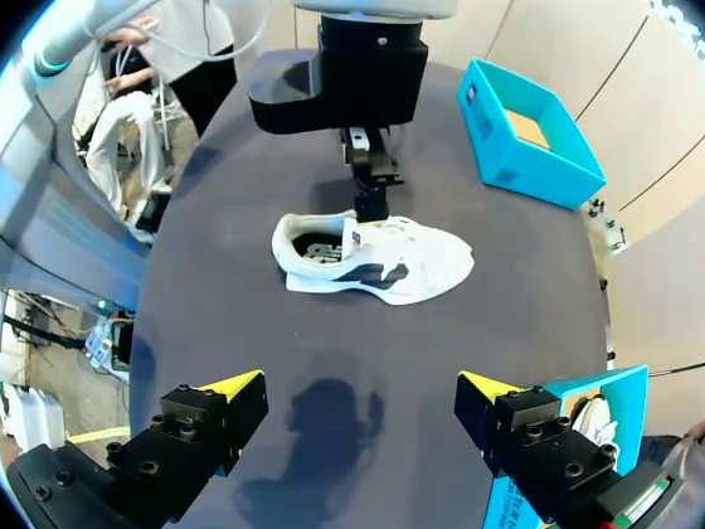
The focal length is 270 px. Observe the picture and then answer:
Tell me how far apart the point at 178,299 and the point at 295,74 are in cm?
38.6

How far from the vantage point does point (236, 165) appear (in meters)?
0.48

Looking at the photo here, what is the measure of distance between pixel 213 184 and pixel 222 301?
242 mm

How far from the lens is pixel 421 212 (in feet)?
1.49

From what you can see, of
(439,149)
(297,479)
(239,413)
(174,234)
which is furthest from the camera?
(439,149)

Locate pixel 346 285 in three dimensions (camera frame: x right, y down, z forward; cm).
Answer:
(-0.8, 3.0, 38.1)

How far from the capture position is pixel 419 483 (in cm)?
29.0

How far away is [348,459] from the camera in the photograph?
0.30m

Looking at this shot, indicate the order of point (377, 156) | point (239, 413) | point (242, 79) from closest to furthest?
point (239, 413) < point (377, 156) < point (242, 79)

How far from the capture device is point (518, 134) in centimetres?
57.6

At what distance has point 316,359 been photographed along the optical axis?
357mm

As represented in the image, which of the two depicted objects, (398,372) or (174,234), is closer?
(398,372)

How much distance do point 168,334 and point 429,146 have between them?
0.62m

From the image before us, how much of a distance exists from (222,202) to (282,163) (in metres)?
0.14

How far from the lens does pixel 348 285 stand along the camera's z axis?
381 millimetres

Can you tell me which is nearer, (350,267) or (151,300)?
(350,267)

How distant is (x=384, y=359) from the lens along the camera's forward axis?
1.185 ft

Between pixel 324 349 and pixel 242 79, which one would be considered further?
pixel 242 79

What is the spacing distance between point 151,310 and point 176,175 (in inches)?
57.45

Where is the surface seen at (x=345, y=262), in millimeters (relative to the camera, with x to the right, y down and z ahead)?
(-8, -2, 316)

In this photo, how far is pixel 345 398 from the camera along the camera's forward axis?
338 millimetres

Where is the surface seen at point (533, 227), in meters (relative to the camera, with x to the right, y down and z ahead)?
(0.381, -0.085, 0.465)

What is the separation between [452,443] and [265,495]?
30.2 centimetres
